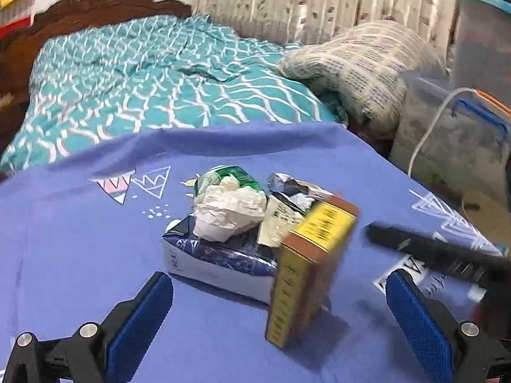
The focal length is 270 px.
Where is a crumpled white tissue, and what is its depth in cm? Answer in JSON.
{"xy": [229, 212], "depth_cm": 20.1}
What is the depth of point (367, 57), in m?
0.67
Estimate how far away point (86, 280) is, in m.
0.21
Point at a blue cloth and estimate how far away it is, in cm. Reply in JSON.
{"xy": [71, 258], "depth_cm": 22.5}
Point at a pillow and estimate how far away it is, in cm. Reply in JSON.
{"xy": [366, 66], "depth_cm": 65.2}
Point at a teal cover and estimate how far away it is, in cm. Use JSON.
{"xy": [158, 84], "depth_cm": 78.7}
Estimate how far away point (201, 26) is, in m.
1.65
